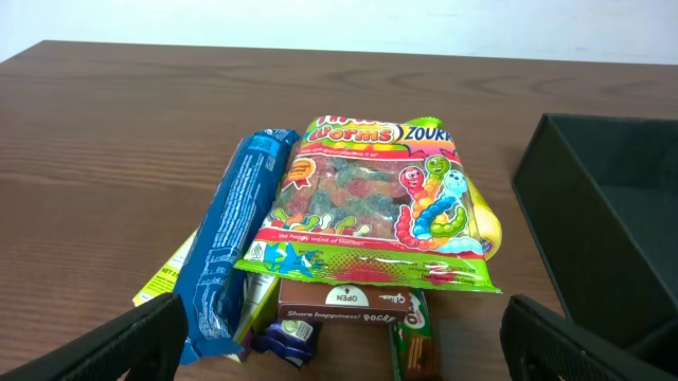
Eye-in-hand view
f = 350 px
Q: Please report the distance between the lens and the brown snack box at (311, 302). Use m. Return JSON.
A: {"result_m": 0.191}
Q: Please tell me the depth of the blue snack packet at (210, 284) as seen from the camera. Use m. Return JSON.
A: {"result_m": 0.183}
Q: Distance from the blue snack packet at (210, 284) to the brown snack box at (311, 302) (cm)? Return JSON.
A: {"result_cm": 5.6}
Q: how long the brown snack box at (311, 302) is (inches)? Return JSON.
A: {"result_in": 2.9}
